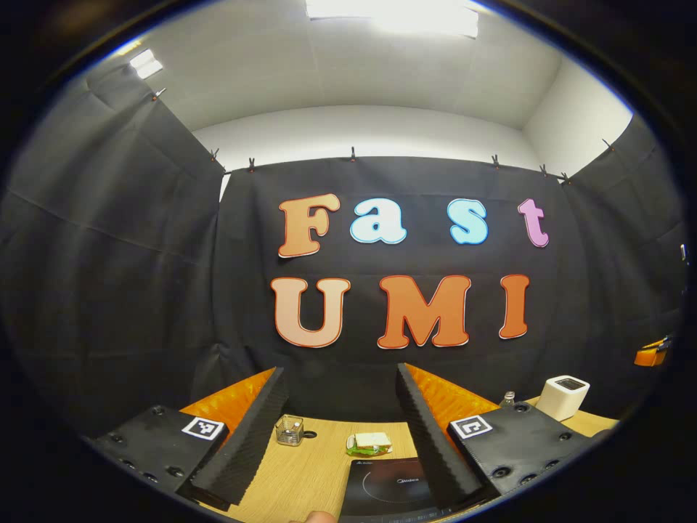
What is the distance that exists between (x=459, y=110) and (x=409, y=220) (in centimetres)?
182.0

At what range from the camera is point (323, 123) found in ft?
5.25

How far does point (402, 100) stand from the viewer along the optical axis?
1.57m

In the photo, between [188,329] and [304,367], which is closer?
[188,329]

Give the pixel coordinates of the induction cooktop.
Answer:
(388, 489)

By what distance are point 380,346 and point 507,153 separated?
202.7 centimetres

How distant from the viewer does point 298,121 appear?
5.327ft

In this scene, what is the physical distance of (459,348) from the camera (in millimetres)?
725

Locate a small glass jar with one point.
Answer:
(289,430)

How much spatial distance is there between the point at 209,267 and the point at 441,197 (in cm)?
100.5

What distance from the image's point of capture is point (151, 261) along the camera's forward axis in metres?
0.52

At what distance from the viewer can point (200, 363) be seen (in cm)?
63.7

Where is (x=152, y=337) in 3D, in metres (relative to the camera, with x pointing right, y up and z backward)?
(-0.562, -0.249, -0.455)

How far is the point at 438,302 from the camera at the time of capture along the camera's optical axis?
768mm

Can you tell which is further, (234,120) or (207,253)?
(234,120)

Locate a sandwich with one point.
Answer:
[369, 443]

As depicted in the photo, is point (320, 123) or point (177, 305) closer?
point (177, 305)

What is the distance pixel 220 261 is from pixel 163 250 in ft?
1.02

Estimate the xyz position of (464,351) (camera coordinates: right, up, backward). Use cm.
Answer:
(43.0, -37.0, -72.0)

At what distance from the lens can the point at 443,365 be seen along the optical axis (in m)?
0.72
